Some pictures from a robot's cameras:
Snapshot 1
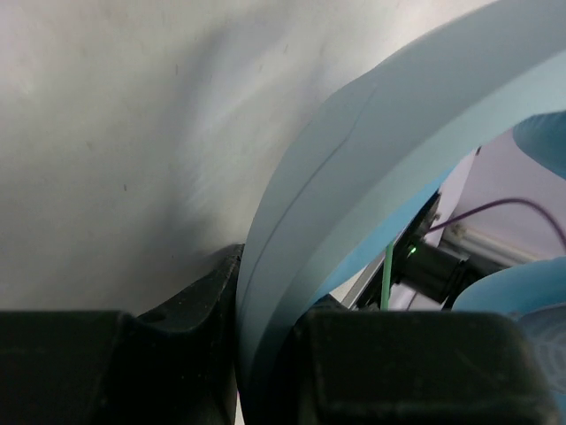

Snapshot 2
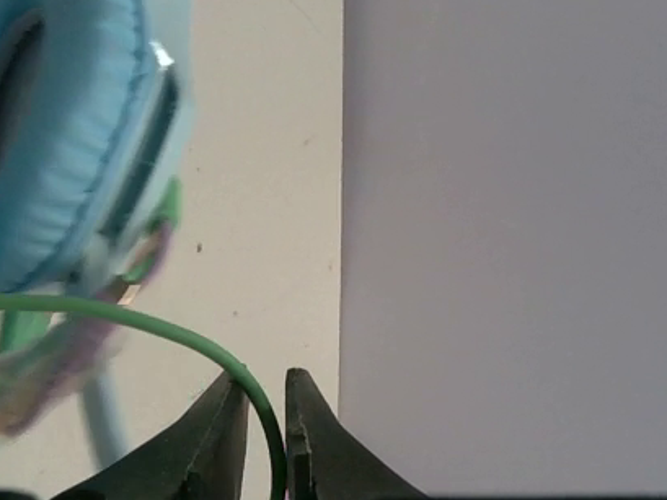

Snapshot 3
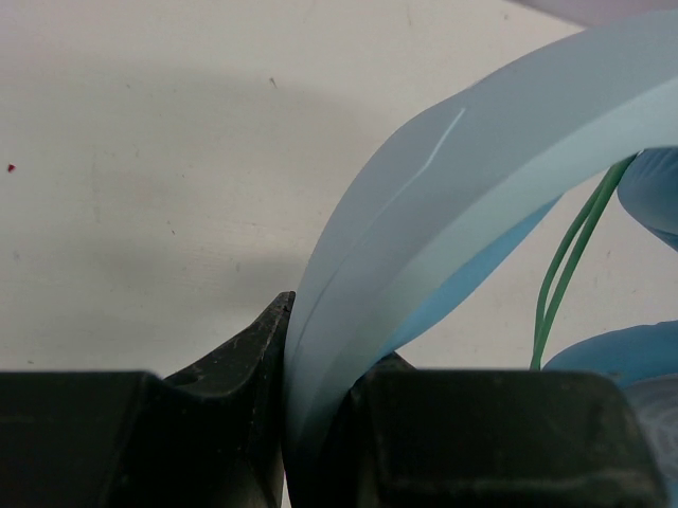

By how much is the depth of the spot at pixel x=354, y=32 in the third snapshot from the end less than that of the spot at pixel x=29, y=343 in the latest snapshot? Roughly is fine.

162 mm

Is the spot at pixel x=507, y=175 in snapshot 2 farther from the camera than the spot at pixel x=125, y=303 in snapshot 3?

yep

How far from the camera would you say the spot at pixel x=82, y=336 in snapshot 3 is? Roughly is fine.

323 mm

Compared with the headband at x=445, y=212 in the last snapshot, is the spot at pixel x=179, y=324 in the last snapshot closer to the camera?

nope

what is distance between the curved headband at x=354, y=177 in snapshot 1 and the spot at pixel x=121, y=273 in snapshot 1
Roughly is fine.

77 mm

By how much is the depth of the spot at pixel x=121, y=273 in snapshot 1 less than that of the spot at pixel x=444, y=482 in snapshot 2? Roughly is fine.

567 mm

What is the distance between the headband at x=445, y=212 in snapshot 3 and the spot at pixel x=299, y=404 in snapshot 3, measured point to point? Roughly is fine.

47 mm

